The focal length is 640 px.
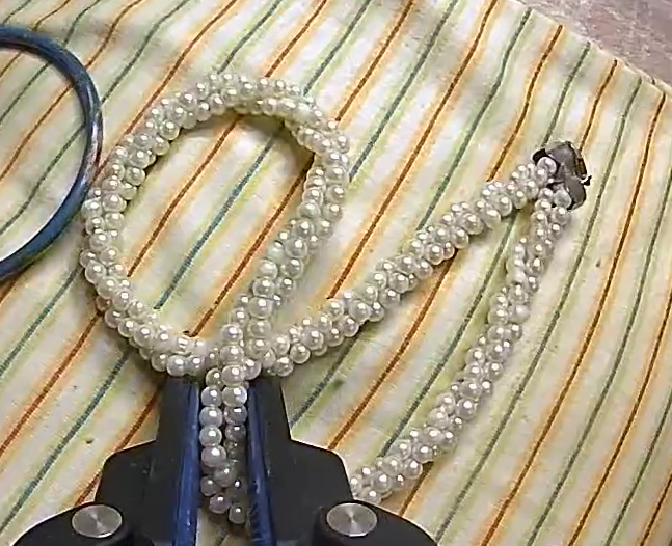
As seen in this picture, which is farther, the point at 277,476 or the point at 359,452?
the point at 359,452

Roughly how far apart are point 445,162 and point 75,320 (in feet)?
0.281

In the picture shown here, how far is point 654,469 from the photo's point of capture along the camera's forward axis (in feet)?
0.425

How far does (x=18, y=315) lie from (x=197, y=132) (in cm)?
5.4

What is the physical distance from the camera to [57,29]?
0.133m

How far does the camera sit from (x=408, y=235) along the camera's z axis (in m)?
0.134

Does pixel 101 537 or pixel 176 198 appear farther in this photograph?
pixel 176 198

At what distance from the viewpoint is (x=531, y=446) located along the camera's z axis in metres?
0.127

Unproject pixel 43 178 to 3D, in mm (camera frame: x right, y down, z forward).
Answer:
(-61, -20, 124)

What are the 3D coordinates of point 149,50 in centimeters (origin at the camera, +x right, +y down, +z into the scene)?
(-4.2, -5.1, 13.5)

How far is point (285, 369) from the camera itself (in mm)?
119

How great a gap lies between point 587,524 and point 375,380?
0.191ft

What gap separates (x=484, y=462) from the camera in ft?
0.406

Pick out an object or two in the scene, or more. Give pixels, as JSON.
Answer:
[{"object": "twisted white pearl necklace", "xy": [223, 207]}]

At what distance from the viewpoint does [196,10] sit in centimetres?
14.0

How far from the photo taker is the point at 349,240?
0.131 meters

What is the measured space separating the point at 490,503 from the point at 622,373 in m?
0.043
